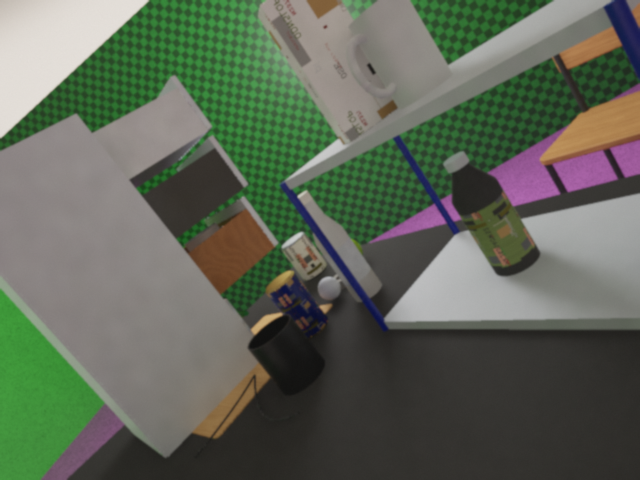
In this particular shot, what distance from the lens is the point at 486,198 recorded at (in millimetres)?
607

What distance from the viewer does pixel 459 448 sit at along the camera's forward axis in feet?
1.511

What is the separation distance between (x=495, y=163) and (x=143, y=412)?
338.8 centimetres

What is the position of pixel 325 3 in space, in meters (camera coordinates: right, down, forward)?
(0.006, -0.274, 0.557)

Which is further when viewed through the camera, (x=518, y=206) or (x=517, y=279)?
(x=518, y=206)

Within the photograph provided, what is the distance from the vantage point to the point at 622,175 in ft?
6.907

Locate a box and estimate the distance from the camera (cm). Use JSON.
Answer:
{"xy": [324, 62], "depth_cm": 56.4}

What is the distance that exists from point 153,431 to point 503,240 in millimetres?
661

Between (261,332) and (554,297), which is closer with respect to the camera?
(554,297)

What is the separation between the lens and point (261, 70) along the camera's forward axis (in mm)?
3669

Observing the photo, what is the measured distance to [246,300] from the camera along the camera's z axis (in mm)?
4392

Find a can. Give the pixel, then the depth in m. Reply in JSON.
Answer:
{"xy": [304, 256], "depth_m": 1.222}

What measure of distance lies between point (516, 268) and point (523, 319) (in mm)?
106

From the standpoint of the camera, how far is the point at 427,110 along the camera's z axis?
18.03 inches

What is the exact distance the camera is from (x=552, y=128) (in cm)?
352.0

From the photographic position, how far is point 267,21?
0.558 metres

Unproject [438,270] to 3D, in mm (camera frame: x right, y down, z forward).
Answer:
(195, 50, 792)

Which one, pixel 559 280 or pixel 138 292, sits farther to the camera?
pixel 138 292

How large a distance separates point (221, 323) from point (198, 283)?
9.0 centimetres
